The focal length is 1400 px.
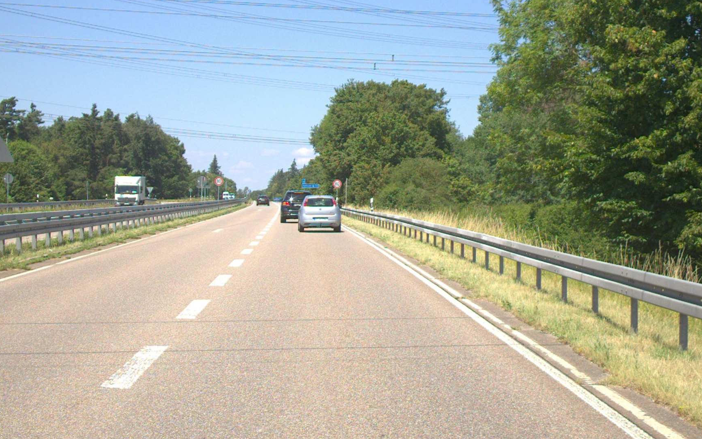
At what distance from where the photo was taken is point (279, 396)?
1040 centimetres

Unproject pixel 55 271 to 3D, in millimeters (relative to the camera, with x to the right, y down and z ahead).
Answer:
(-5593, 975, 26354)

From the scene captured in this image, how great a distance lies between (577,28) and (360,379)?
23.1 metres

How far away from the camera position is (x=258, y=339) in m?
14.6

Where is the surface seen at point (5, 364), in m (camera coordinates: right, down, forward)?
(-3.05, 1.27, 12.29)

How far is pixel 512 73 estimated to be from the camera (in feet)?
125

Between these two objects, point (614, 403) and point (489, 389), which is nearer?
point (614, 403)

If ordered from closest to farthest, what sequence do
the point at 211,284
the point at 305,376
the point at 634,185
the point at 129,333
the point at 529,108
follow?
the point at 305,376
the point at 129,333
the point at 211,284
the point at 634,185
the point at 529,108

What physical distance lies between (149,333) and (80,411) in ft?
17.3

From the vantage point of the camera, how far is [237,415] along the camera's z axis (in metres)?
9.54

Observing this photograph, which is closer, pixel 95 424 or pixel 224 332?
pixel 95 424

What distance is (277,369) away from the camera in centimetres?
1210

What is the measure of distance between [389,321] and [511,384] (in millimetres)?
5403

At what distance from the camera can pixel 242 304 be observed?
749 inches

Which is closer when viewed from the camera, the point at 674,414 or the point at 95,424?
the point at 95,424

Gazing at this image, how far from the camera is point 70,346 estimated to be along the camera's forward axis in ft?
45.3

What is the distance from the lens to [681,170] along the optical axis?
25340 mm

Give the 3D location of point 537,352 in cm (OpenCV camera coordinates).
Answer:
(179, 127, 1342)

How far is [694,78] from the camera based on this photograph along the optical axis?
25441 mm

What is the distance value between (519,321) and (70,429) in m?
8.78

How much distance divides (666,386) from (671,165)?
15239 mm

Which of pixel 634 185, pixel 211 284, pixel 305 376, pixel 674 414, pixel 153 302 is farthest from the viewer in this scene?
pixel 634 185

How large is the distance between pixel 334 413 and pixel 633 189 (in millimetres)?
18694
